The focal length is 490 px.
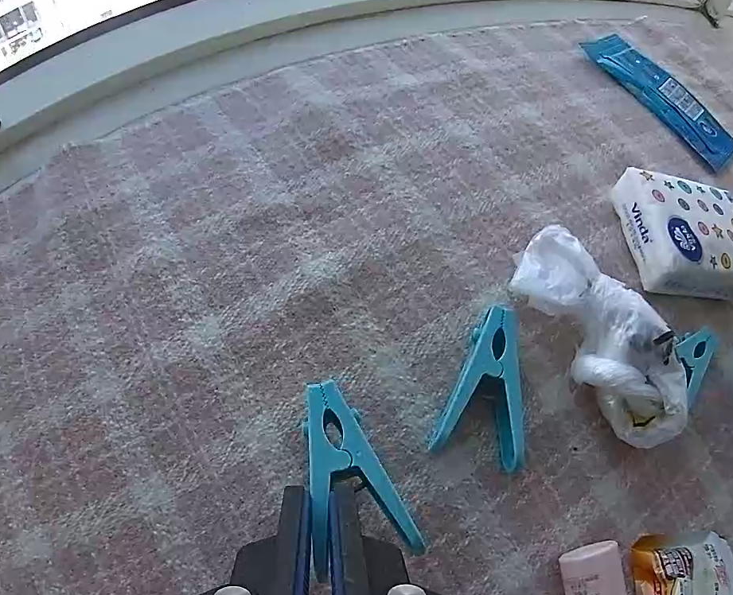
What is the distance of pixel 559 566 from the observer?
134 millimetres

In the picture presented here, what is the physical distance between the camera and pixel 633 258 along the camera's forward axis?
0.196 metres

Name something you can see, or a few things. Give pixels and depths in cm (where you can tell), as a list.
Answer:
- pink checked cloth [107, 278]: 16.6 cm
- clothespin [333, 437]

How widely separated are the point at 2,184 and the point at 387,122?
18.7 centimetres

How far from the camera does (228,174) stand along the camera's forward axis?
195 mm

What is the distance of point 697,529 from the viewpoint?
0.143 metres

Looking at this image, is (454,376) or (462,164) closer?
(454,376)

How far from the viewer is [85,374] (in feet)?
0.486

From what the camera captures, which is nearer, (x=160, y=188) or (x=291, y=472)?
(x=291, y=472)

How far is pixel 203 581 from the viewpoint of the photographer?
12.1cm

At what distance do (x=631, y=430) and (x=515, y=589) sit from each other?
0.212 feet

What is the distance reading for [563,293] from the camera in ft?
0.518

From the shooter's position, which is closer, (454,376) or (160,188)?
(454,376)

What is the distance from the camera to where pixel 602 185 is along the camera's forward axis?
0.219 meters

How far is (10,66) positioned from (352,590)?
0.928 feet

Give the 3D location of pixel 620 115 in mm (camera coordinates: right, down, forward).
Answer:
(154, -115, 254)

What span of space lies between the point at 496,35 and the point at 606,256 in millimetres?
170

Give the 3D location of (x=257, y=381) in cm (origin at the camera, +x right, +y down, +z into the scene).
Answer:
(-3.5, 2.7, 15.4)
